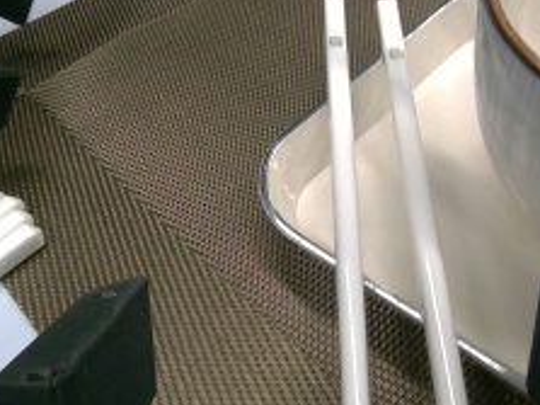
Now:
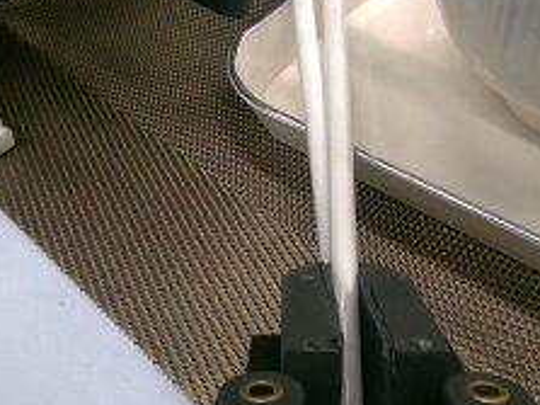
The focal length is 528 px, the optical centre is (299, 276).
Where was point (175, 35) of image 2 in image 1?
[211, 125]
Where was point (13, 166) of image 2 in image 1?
[41, 268]
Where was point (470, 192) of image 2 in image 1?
[512, 333]
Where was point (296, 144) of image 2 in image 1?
[326, 265]
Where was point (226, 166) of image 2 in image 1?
[253, 282]
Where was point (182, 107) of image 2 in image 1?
[213, 210]
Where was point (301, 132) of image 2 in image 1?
[331, 262]
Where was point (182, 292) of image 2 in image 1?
out of view
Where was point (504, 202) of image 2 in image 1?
out of view
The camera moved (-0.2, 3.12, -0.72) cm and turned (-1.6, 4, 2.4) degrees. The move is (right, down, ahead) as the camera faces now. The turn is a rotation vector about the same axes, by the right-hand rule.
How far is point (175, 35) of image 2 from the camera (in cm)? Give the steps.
Match in image 1: (211, 125)
Lens distortion: small
With the camera's turn undone = (211, 125) rotated by (1.6, -4, -2.4) degrees = (165, 111)
Shift in y = 111 - 35 = 76 px
Pixels from centre = 111 - 276 = -165 px
Depth = (focal length * move down - pixels from centre * move ahead) / shift = (528 * 3.12 - (-165) * (-0.72)) / 76 = (1647.36 - 118.8) / 76 = 1528.56 / 76 = 20.1 cm
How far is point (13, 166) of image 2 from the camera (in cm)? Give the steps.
Match in image 1: (41, 268)
Lens distortion: small
With the camera's turn undone = (41, 268) rotated by (1.6, -4, -2.4) degrees = (-7, 265)
Shift in y = 265 - 166 = 99 px
Pixels from centre = 265 - 276 = -11 px
Depth = (focal length * move down - pixels from centre * move ahead) / shift = (528 * 3.12 - (-11) * (-0.72)) / 99 = (1647.36 - 7.92) / 99 = 1639.44 / 99 = 16.6 cm
